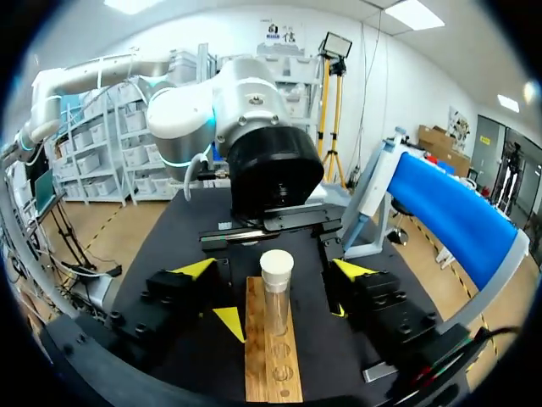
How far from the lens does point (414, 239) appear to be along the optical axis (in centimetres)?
147.4

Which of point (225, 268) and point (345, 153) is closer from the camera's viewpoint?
point (225, 268)

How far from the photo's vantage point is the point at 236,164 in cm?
10.8

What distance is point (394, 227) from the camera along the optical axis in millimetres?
1587

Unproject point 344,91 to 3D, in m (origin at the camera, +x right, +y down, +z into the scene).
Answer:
(0.928, -1.417, 1.958)

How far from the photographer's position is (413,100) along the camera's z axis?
199.5 cm

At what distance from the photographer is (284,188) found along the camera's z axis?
0.125m

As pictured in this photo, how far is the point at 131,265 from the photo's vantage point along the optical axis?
312 millimetres

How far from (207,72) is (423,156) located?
2.543 meters

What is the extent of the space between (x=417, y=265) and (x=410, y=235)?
476 mm

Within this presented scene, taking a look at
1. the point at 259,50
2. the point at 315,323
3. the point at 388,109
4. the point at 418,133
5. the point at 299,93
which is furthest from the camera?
the point at 418,133

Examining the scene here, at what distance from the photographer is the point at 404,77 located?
5.936 ft

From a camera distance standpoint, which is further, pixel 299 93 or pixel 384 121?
pixel 384 121

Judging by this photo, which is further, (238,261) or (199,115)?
(238,261)

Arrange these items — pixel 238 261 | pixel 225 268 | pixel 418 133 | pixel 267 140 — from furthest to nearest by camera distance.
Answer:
pixel 418 133, pixel 238 261, pixel 225 268, pixel 267 140

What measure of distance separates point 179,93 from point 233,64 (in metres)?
0.099

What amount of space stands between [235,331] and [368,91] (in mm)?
2823

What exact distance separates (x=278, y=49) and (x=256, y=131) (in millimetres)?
2353

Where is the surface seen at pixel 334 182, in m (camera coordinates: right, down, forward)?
(0.880, -0.226, 2.515)

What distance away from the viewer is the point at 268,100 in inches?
7.25

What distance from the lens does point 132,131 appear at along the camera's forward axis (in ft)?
4.971

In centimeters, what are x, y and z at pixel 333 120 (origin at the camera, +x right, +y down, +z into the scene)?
(77.2, -102.1, 212.2)

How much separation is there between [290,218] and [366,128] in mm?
2668
